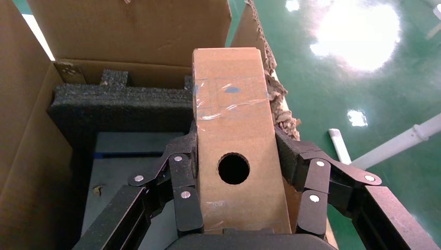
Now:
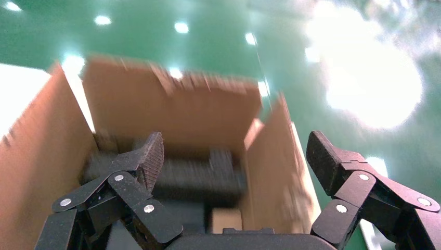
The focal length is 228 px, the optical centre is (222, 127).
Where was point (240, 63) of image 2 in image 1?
out of view
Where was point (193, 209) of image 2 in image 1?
[172, 136]
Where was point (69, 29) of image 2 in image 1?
out of view
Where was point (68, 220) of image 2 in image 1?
on the gripper
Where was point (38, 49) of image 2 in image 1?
out of view
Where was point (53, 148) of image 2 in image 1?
[3, 65]
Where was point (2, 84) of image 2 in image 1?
out of view
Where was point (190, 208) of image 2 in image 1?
[169, 135]
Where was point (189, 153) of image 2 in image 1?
[162, 81]
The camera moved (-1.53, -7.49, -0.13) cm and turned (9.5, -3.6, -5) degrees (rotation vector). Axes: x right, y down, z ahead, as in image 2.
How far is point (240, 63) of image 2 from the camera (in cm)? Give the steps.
In image 1: out of view, so can't triangulate
Depth by eye ≈ 62.8 cm
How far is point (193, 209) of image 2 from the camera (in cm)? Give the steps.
In image 1: (172, 136)
Lens distortion: small
Corrected for the turn = (172, 136) rotated by (-9.5, 3.6, 5) degrees = (184, 170)
Shift in y = 170 - 209 = -39 px
Pixels from centre = 170 - 127 = 43 px
Depth = (focal length · move down - pixels from centre · move ahead) / shift = (228 · (-7.49) - 43 · (-0.13)) / (-39) = (-1707.72 - (-5.59)) / (-39) = -1702.13 / (-39) = 43.6 cm
